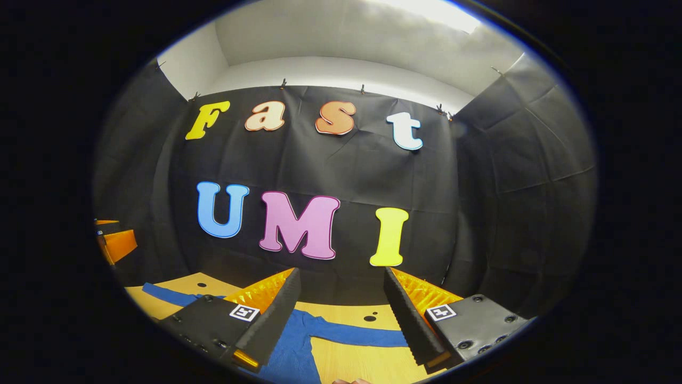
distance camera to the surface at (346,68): 97.8 centimetres
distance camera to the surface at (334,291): 70.3 centimetres
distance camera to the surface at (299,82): 89.9 centimetres
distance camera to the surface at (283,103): 80.6 centimetres
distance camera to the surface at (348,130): 81.8 centimetres
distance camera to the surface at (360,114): 84.9 centimetres
